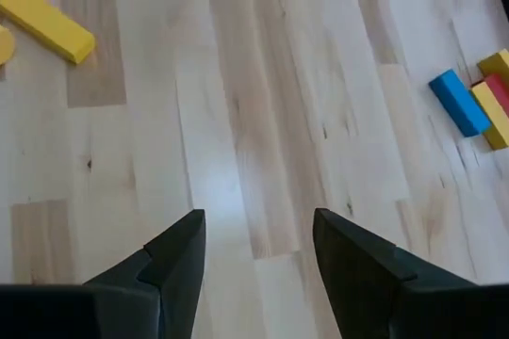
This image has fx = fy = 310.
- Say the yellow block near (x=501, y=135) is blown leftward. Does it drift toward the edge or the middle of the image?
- the middle
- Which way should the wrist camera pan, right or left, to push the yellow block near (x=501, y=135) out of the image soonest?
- left
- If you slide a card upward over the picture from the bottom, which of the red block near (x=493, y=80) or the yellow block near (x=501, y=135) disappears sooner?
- the yellow block
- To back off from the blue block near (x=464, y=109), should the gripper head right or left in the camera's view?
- left
